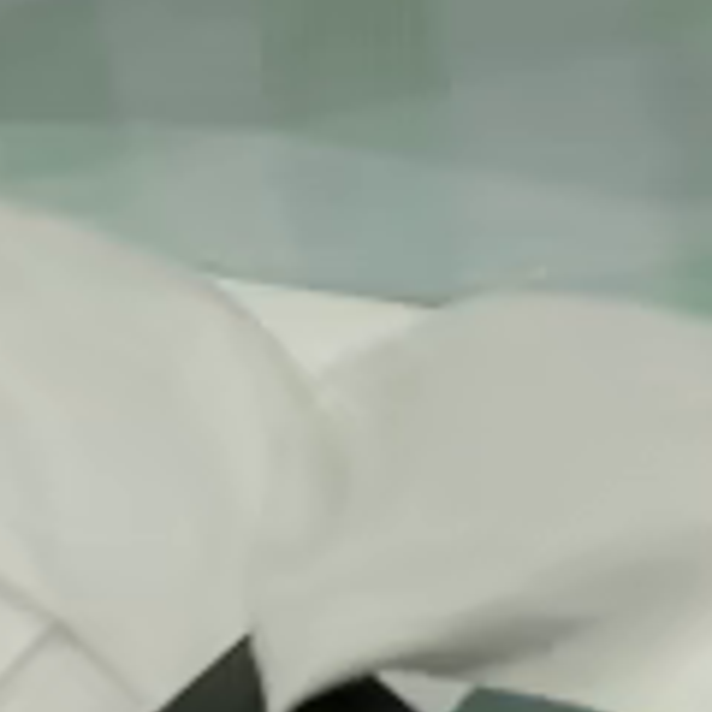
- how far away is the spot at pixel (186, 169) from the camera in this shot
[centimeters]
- 30 cm
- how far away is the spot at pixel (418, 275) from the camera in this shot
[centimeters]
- 28 cm
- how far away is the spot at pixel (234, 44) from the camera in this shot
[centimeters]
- 29 cm
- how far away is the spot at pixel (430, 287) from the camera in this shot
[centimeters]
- 28 cm
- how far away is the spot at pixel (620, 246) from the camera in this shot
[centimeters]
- 26 cm
